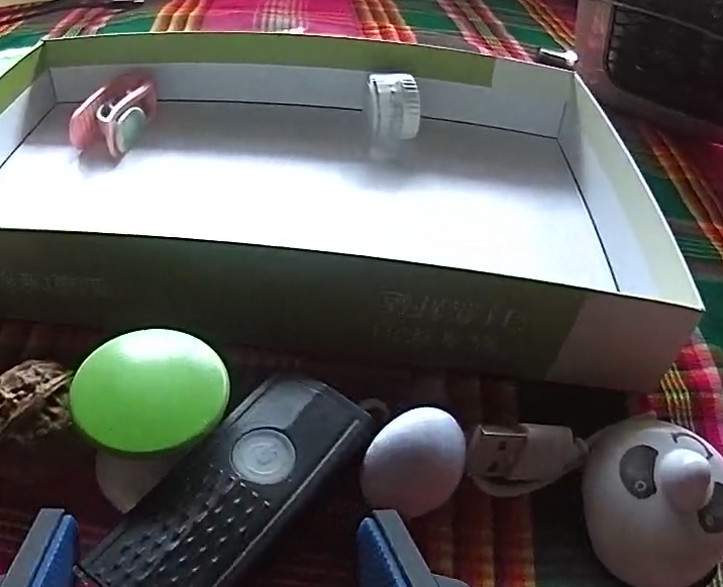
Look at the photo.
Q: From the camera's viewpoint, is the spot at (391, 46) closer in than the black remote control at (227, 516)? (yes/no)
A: No.
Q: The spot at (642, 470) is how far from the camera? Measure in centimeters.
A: Approximately 13.2 cm.
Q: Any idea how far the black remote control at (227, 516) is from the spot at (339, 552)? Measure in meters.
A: Approximately 0.032 m.
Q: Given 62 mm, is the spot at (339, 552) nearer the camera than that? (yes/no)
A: No.
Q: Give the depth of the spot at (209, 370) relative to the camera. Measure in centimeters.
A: Approximately 12.3 cm.
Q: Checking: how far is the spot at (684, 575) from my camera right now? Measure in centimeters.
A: Approximately 12.3 cm.
